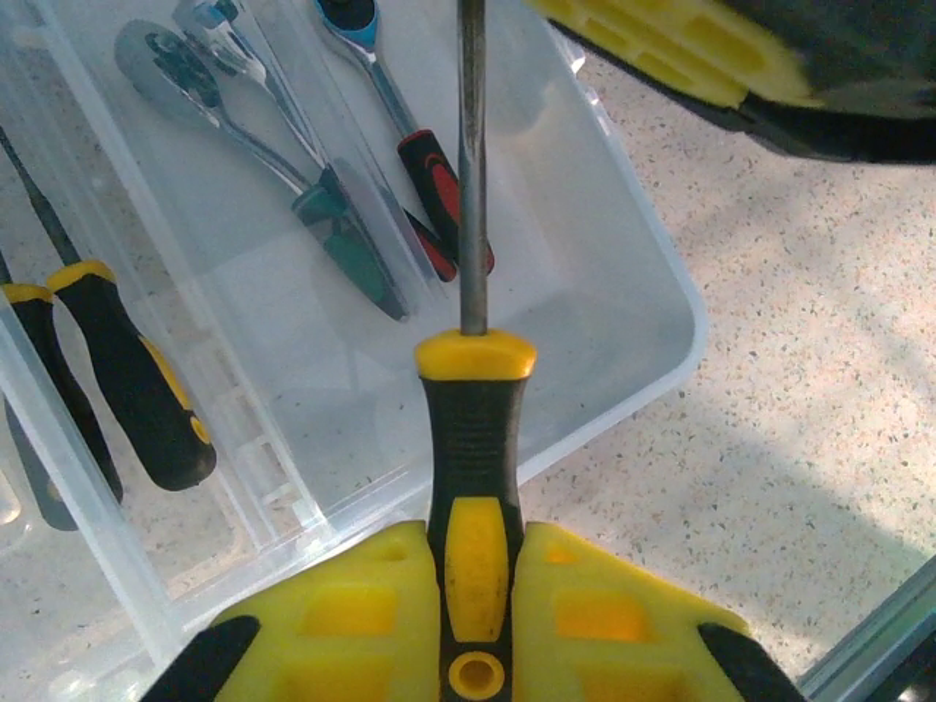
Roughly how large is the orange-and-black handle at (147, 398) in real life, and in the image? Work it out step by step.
Real size: about 6.2 cm
Opposite edges: (71, 265), (195, 482)
Size in pixels = sqrt((195 - 71)^2 + (482 - 265)^2) = 250 px
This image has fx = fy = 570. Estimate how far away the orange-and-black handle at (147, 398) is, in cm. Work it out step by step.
Distance = focal length * real size / size in pixels = 570 * 6.2 / 250 = 14.1 cm
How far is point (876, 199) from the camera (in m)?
0.33
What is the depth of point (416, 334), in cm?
24.6
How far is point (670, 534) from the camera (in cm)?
26.9
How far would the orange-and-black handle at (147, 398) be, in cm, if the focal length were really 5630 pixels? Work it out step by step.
Distance = focal length * real size / size in pixels = 5630 * 6.2 / 250 = 139.6 cm
